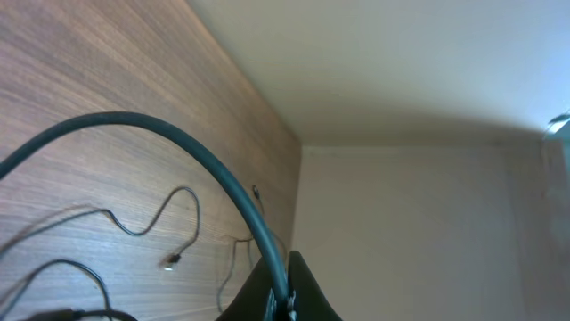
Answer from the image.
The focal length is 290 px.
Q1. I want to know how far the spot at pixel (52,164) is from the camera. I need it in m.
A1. ~0.304m.

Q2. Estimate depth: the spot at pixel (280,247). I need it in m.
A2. ~0.897m.

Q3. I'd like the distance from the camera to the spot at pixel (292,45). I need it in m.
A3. ~0.583m.

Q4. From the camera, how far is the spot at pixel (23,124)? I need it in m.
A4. ~0.280m.

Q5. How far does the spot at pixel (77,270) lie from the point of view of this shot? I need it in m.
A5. ~0.328m.

